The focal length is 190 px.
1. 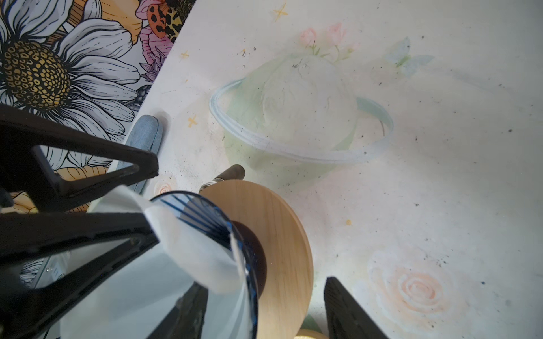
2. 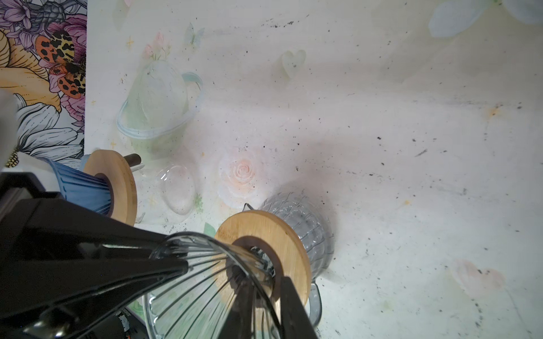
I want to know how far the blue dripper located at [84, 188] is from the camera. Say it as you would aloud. twenty-two centimetres
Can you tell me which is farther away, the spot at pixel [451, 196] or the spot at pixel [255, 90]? the spot at pixel [255, 90]
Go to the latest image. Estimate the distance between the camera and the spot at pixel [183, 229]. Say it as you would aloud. thirty-seven centimetres
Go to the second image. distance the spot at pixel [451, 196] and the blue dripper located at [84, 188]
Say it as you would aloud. forty centimetres
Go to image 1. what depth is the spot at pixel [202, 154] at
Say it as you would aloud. thirty-two centimetres
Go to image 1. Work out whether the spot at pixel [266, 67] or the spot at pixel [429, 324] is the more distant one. the spot at pixel [266, 67]
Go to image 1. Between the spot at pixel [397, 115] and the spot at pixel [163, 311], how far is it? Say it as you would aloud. twenty-eight centimetres
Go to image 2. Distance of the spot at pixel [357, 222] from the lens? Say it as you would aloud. twenty-three centimetres
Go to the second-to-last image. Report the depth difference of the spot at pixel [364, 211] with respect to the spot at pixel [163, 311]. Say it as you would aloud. ten centimetres
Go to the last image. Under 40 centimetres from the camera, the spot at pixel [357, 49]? yes
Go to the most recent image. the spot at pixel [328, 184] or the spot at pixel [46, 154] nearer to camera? the spot at pixel [328, 184]
